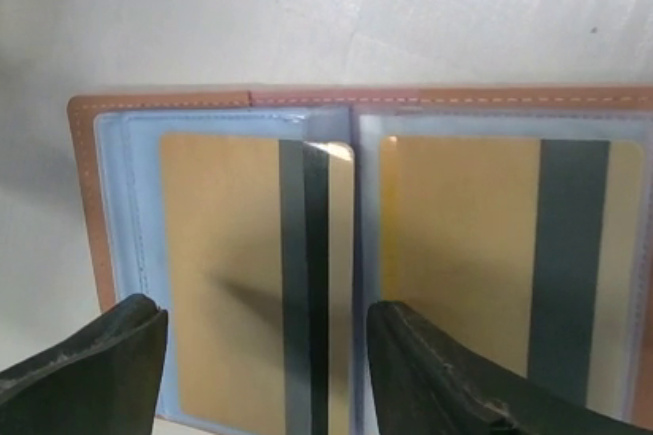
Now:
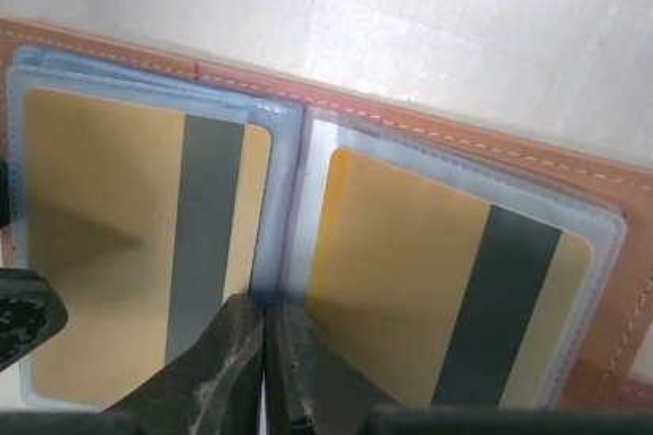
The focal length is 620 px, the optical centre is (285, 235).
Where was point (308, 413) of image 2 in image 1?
on the gripper
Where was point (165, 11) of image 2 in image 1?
[220, 43]
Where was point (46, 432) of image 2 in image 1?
on the gripper
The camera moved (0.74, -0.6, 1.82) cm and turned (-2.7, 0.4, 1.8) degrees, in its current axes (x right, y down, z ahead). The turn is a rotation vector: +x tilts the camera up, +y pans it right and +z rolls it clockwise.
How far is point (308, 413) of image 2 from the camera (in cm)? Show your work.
Same point in image 1: it moves with the camera, so can't triangulate
Depth by eye: about 7.6 cm
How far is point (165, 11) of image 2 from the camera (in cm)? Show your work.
Same point in image 1: (220, 43)
Lens distortion: small
Corrected for the turn = (220, 43) rotated by (2.7, -0.4, -1.8) degrees = (208, 13)
Shift in x = 208 - 165 = 43 px
Pixels from centre = 208 - 285 = -77 px
Depth = (focal length * move right - pixels from centre * move ahead) / shift = (620 * 0.74 - (-77) * 1.82) / 43 = (458.8 - (-140.14)) / 43 = 598.94 / 43 = 13.9 cm
